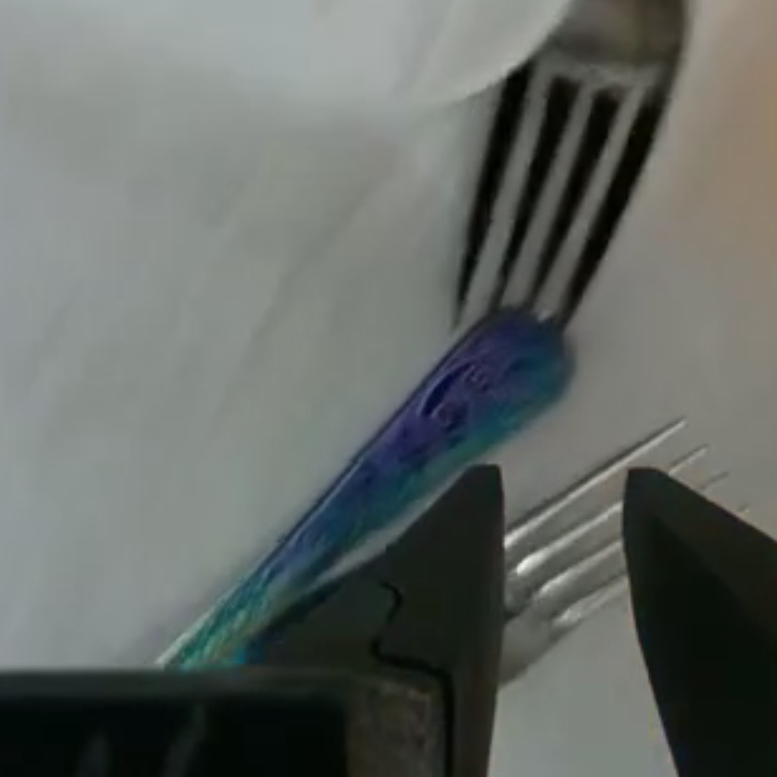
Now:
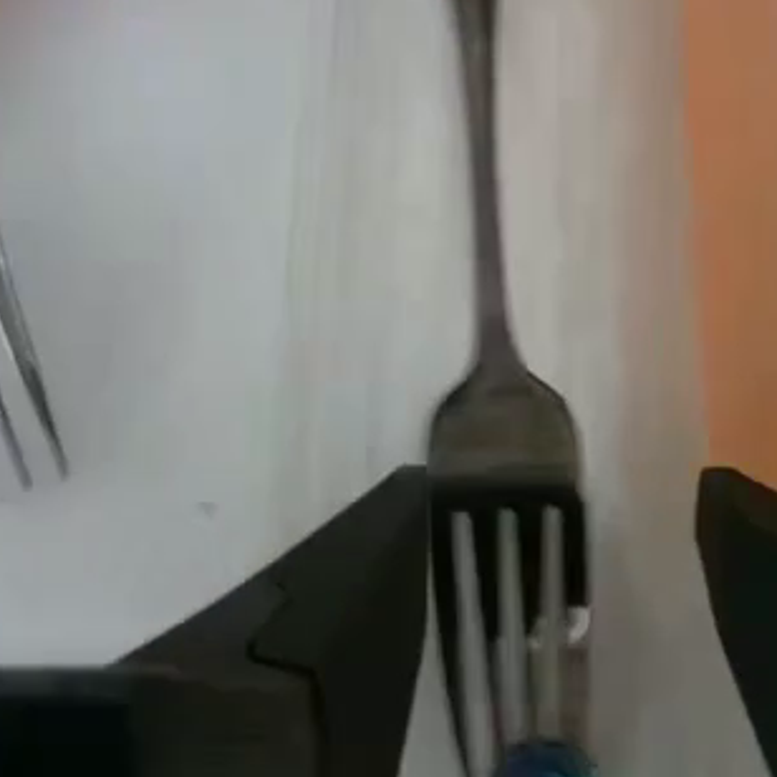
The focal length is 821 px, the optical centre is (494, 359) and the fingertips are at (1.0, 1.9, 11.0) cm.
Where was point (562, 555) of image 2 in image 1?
[616, 152]
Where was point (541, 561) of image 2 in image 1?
[596, 165]
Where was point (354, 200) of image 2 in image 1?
out of view
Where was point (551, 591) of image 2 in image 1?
[594, 199]
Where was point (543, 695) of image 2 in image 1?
[552, 279]
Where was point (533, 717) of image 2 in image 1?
[534, 291]
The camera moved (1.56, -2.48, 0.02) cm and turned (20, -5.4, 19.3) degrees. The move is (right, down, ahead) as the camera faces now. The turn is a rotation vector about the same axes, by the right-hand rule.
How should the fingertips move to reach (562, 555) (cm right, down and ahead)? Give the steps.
Same point in image 1: (616, 152)
Lens distortion: small
Corrected for the turn = (616, 152) rotated by (-20, 5.4, -19.3) degrees = (663, 396)
Disparity in y = 396 − 555 = -159 px
Pixels from centre = 396 − 359 = 37 px
Depth = (focal length × move down − pixels from centre × move ahead) / disparity = (821 × (-2.48) − 37 × 0.02) / (-159) = (-2036.08 − 0.74) / (-159) = -2036.82 / (-159) = 12.8 cm
Right of the camera = (x − centre x) × depth / focal length = (562 − 494) × 12.8 / 821 = 1.1 cm
Down from the camera = (y − centre y) × depth / focal length = (555 − 359) × 12.8 / 821 = 3.1 cm
From the fingertips = (right, down, depth) − fingertips = (1.1, 3.1, 12.8) − (1.0, 1.9, 11.0) = (0.1, 1.2, 1.8) cm
Between the fingers? maybe
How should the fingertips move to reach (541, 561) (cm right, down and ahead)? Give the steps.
Same point in image 1: (596, 165)
Lens distortion: small
Corrected for the turn = (596, 165) rotated by (-20, 5.4, -19.3) degrees = (650, 414)
Disparity in y = 414 − 561 = -147 px
Pixels from centre = 414 − 359 = 55 px
Depth = (focal length × move down − pixels from centre × move ahead) / disparity = (821 × (-2.48) − 55 × 0.02) / (-147) = (-2036.08 − 1.1) / (-147) = -2037.18 / (-147) = 13.9 cm
Right of the camera = (x − centre x) × depth / focal length = (541 − 494) × 13.9 / 821 = 0.8 cm
Down from the camera = (y − centre y) × depth / focal length = (561 − 359) × 13.9 / 821 = 3.4 cm
From the fingertips = (right, down, depth) − fingertips = (0.8, 3.4, 13.9) − (1.0, 1.9, 11.0) = (-0.2, 1.5, 2.9) cm
Between the fingers? no
